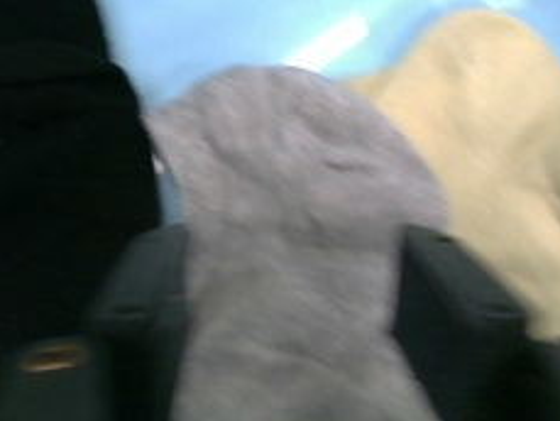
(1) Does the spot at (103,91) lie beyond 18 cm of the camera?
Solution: no
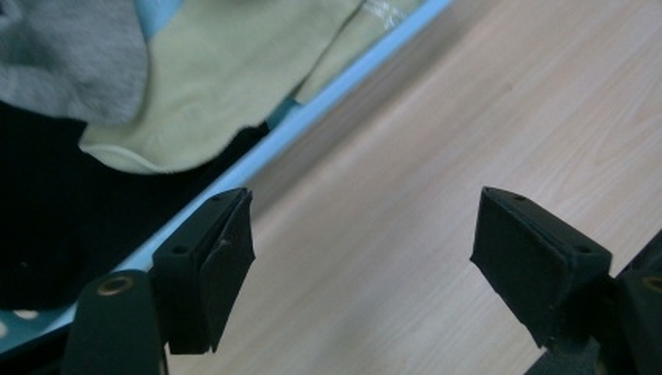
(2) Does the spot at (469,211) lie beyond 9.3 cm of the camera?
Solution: yes
